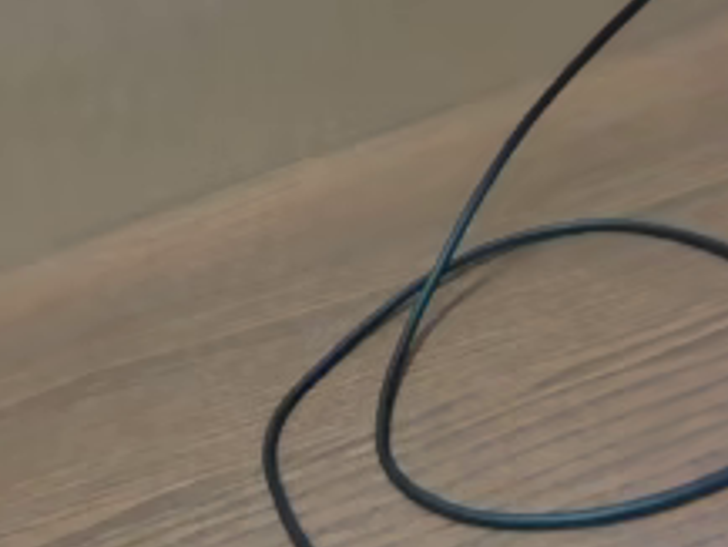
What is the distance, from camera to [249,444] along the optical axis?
0.42m

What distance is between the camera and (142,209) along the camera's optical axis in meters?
0.64

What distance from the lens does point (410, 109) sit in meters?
0.64

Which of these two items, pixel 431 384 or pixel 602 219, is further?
pixel 602 219

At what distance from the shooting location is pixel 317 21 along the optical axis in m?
0.60

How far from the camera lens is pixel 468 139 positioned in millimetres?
594

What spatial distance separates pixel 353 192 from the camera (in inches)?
22.77

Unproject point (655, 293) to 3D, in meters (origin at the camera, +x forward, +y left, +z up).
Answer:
(0.434, -0.107, -0.007)

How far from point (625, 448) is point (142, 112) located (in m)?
0.35

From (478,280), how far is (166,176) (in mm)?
231

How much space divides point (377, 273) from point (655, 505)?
0.628 feet

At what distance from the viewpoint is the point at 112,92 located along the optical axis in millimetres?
602

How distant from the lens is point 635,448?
0.37 m

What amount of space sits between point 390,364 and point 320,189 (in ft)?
0.60

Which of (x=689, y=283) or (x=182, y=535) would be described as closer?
(x=182, y=535)

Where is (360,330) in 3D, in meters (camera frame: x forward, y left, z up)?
(0.464, 0.003, -0.023)

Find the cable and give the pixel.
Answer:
[474,518]

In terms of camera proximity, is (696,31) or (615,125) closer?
(615,125)
